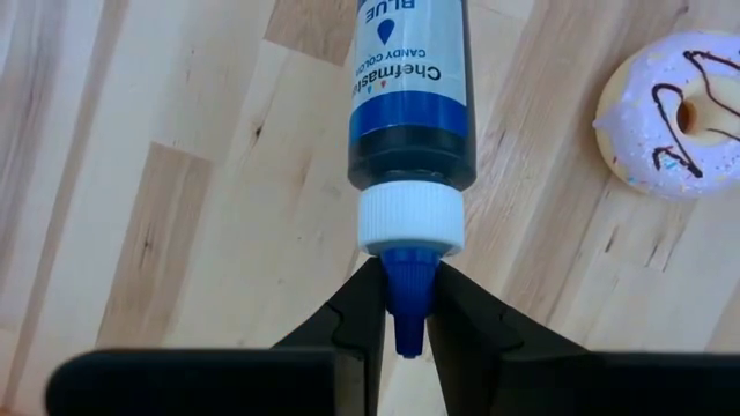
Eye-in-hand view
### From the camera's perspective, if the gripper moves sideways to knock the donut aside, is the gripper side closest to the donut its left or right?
Right

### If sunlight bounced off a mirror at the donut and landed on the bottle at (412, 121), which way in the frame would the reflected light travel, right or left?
Left

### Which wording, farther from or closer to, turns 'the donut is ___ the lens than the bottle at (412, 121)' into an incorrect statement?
Closer to

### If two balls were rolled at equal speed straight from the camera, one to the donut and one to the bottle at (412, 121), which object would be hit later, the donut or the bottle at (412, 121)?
The donut

